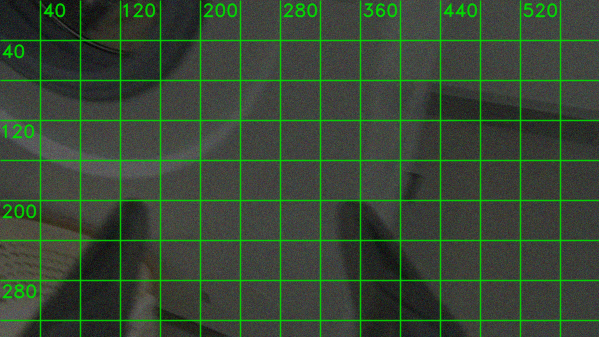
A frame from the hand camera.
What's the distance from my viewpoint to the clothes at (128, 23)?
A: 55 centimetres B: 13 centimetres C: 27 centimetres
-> A: 55 centimetres
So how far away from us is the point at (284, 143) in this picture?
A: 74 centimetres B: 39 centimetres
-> B: 39 centimetres
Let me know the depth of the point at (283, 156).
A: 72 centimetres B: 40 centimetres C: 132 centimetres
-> B: 40 centimetres
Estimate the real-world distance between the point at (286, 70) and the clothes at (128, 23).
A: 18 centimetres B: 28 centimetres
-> B: 28 centimetres
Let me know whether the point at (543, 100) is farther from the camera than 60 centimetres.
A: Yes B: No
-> A: Yes
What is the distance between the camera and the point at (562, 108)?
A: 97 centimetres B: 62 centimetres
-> A: 97 centimetres
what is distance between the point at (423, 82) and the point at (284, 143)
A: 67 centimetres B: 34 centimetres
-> B: 34 centimetres
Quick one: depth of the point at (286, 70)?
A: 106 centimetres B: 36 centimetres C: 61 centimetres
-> B: 36 centimetres
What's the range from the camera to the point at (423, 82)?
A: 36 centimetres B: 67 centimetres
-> B: 67 centimetres
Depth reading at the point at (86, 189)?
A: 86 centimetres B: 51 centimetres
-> B: 51 centimetres
